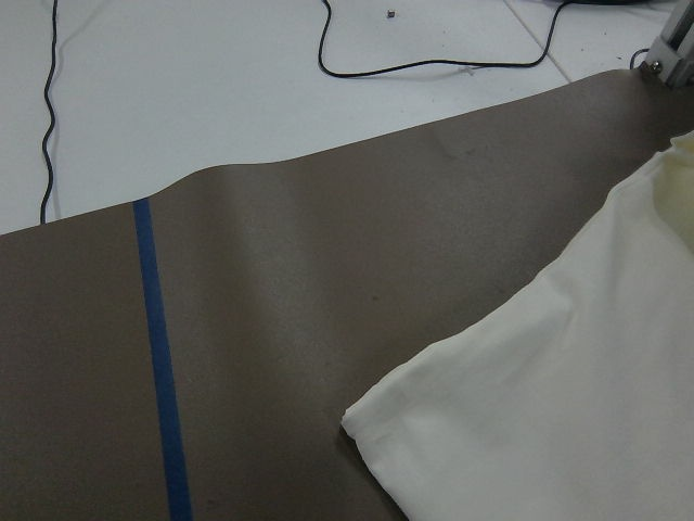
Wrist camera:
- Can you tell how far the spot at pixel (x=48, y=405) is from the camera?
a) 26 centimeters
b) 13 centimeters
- a)
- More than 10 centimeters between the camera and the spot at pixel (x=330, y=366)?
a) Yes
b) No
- a)
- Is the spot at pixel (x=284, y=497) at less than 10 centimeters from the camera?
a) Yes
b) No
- b)
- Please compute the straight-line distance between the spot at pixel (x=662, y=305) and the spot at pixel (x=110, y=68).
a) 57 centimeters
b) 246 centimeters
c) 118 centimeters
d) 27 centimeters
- a)
